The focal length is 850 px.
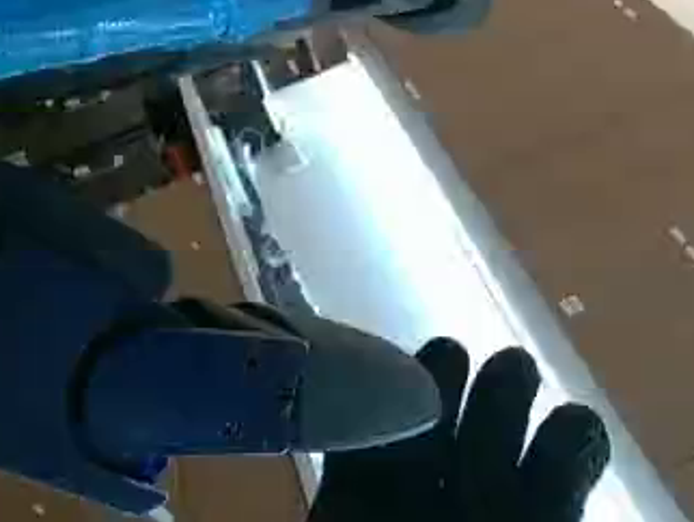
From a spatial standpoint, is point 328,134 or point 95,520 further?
point 328,134

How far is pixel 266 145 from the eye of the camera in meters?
3.136

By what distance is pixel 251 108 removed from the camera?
3188 mm

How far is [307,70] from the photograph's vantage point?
11.031 feet

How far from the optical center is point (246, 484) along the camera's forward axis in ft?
6.473

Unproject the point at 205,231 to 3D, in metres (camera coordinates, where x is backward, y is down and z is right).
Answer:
(-2.570, -0.091, -0.430)

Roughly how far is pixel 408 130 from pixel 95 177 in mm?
1090

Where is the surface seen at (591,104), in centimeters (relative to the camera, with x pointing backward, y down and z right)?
(-248.4, -46.4, 72.3)

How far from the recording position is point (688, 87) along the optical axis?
243.0 cm

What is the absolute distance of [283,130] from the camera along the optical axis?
3.150 meters

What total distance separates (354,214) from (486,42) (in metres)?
0.726

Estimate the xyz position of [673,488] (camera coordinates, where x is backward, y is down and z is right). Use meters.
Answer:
(-1.756, 0.455, 0.657)

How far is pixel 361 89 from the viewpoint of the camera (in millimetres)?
3194

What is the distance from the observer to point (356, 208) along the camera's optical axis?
2822 mm

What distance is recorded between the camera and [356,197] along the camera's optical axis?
2.851 meters

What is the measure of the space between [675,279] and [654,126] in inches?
21.19

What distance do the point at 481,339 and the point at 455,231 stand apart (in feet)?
1.199

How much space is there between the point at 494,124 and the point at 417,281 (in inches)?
20.85

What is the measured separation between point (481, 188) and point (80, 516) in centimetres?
133.9

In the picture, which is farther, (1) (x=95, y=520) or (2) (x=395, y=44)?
(2) (x=395, y=44)
